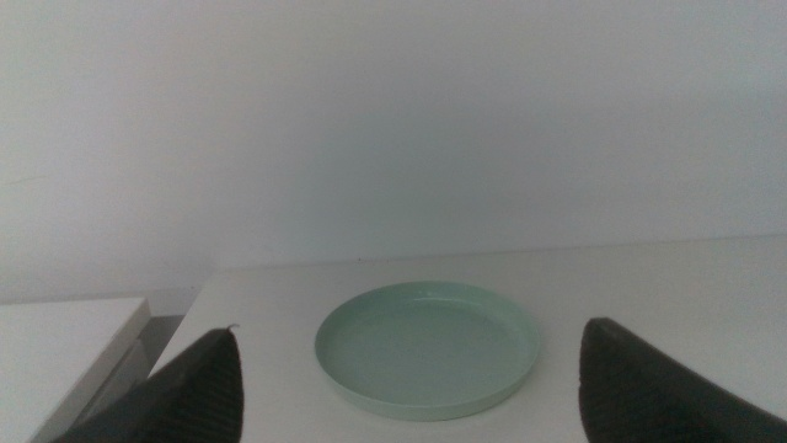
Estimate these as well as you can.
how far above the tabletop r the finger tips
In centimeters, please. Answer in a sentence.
The fingertips are 19.7 centimetres off the tabletop.
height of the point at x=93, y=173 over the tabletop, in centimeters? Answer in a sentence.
Measured up from the tabletop, the point at x=93, y=173 is at 12.6 centimetres.
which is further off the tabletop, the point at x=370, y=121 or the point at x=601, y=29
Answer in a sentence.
The one that's higher is the point at x=601, y=29.
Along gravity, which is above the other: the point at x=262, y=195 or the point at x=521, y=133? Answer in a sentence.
The one that's higher is the point at x=521, y=133.
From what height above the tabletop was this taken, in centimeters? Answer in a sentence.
The camera is 26.5 centimetres above the tabletop.
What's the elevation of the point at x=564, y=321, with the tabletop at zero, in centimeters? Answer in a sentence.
The point at x=564, y=321 is 0.0 centimetres above the tabletop.
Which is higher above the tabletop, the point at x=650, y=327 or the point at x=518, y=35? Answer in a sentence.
Of the point at x=650, y=327 and the point at x=518, y=35, the point at x=518, y=35 is higher.
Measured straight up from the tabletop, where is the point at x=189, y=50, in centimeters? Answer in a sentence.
The point at x=189, y=50 is 24.6 centimetres above the tabletop.
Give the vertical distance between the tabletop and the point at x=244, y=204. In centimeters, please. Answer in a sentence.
Measured up from the tabletop, the point at x=244, y=204 is at 7.9 centimetres.
